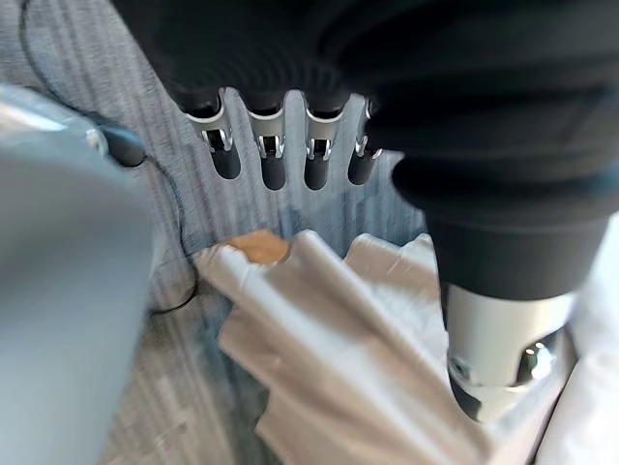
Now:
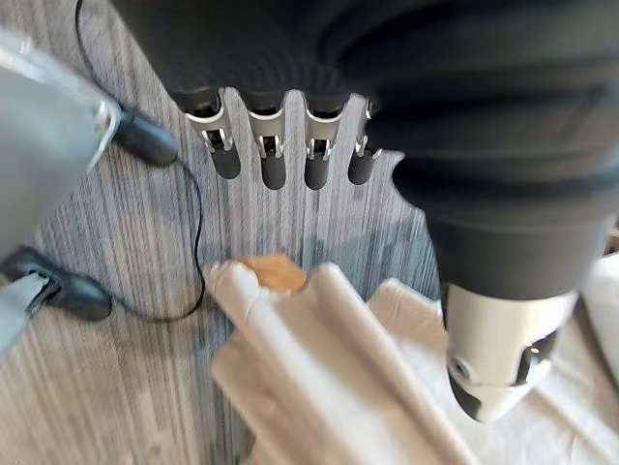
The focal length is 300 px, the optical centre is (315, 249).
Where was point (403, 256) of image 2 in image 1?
[374, 209]
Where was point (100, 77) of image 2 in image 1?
[55, 89]
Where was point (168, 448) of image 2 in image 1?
[193, 423]
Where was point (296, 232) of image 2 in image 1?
[273, 205]
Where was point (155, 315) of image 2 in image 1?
[156, 308]
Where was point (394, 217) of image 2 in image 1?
hidden
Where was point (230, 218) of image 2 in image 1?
[208, 204]
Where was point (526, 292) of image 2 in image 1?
on the gripper
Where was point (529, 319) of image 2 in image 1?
on the gripper
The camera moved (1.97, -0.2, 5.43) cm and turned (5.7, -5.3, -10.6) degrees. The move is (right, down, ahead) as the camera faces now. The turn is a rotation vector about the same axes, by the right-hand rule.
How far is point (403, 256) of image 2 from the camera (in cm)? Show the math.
In image 1: (374, 209)
Lens distortion: small
Without the rotation = (374, 209) rotated by (-5.7, 5.3, 10.6) degrees = (407, 253)
Disparity in x = 407 − 403 = 4 px, too small to triangulate
Depth ≈ 82.1 cm
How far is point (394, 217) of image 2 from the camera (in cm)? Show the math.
In image 1: hidden, so can't triangulate
Depth ≈ 76.2 cm
